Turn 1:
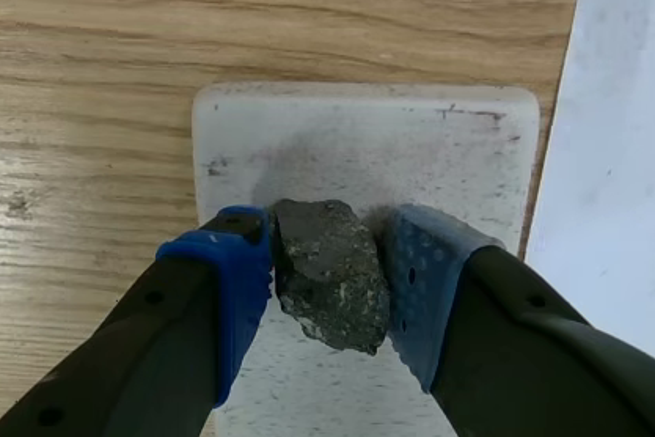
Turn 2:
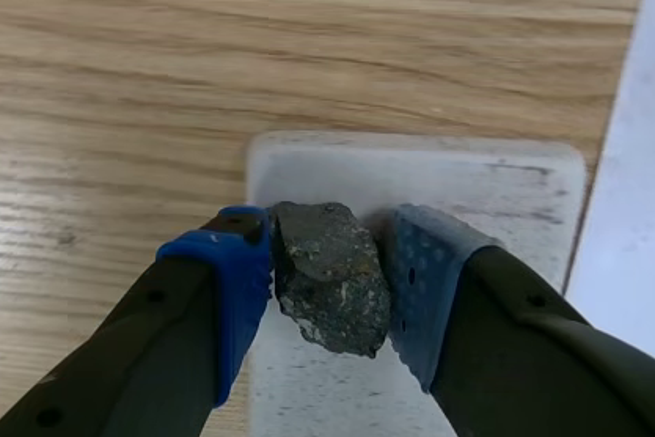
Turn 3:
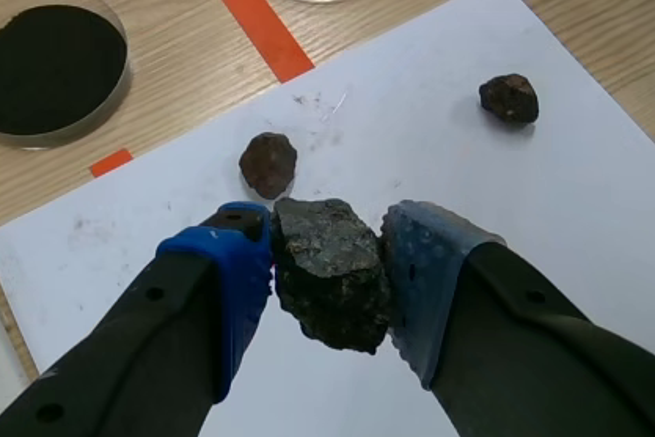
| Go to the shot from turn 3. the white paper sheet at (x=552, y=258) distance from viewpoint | 10.7 inches |
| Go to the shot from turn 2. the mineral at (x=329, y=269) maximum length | 1.2 inches |
